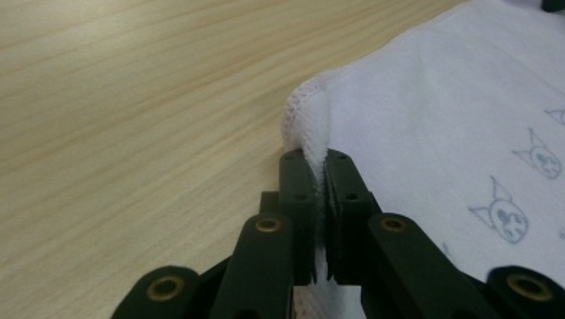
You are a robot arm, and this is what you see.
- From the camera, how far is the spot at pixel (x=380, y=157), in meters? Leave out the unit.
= 0.120
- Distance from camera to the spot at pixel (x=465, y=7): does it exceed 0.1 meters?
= yes
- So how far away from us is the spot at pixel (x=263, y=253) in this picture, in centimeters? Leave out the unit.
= 6.2
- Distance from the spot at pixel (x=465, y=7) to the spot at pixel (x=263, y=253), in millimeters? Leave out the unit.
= 246
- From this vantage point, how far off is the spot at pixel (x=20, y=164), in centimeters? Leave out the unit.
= 9.6
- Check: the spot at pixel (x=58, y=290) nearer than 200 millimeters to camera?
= yes
